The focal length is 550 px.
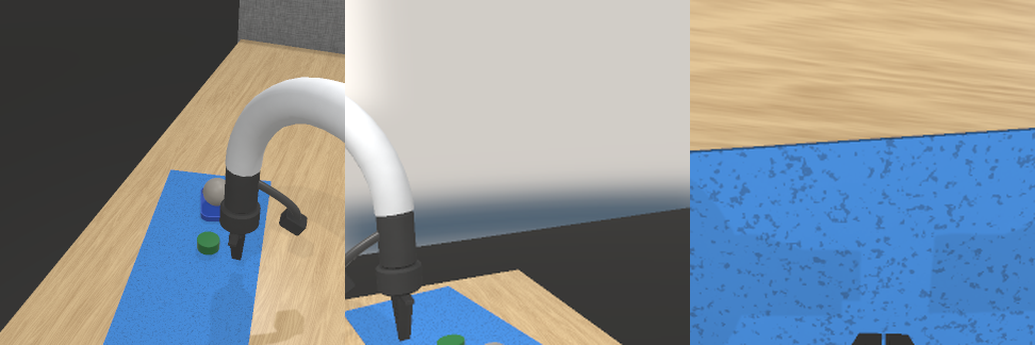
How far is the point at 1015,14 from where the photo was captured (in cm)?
11.3

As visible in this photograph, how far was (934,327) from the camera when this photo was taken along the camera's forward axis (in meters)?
0.14

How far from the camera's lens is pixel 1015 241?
0.13 m

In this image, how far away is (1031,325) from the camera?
5.55 inches

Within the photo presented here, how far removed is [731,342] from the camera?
14.2 cm

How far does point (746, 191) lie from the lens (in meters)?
0.13

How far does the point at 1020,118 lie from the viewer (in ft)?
0.40
